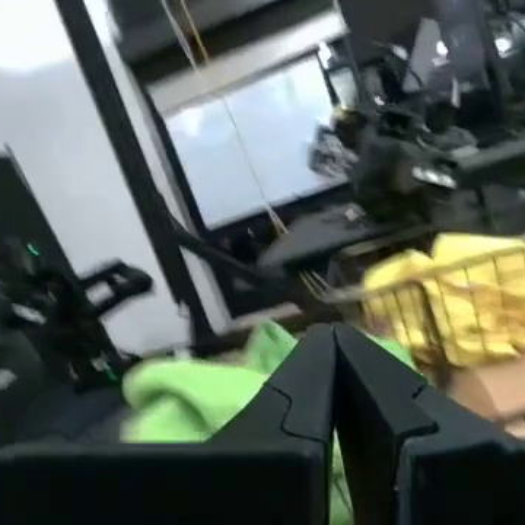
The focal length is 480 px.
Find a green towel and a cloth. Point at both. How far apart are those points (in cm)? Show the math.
Green towel: at (187, 395), depth ~ 35.7 cm
Cloth: at (502, 285), depth ~ 50.4 cm
Gap across the image ~ 31.4 cm
Depth gap = 50.4 - 35.7 = 14.7 cm
Distance = sqrt(gap across the image**2 + depth gap**2) = sqrt(31.4**2 + 14.7**2) = 34.7 cm
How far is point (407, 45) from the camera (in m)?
3.514
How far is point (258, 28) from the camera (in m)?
3.455
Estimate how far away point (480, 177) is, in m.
1.079
